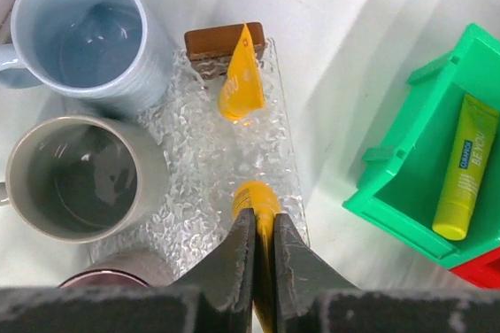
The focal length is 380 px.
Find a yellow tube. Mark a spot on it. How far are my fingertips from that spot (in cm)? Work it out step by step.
Where the fingertips would meet: pixel (268, 223), depth ≈ 14.9 cm
Yellow tube: pixel (480, 116), depth ≈ 37.8 cm
Ahead = object depth − fingertip depth = 37.8 − 14.9 = 22.9 cm
Right of the fingertips ≈ 20.8 cm
Down from the fingertips ≈ -7.6 cm
Total distance = √(ahead² + right² + down²) = √(22.9² + 20.8² + (-7.6)²) = 31.9 cm
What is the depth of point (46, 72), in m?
0.278
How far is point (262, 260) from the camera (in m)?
0.112
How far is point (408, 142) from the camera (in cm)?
30.1
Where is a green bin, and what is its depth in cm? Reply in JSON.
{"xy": [481, 71], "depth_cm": 34.3}
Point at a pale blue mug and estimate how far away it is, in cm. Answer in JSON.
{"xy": [91, 49], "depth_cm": 33.8}
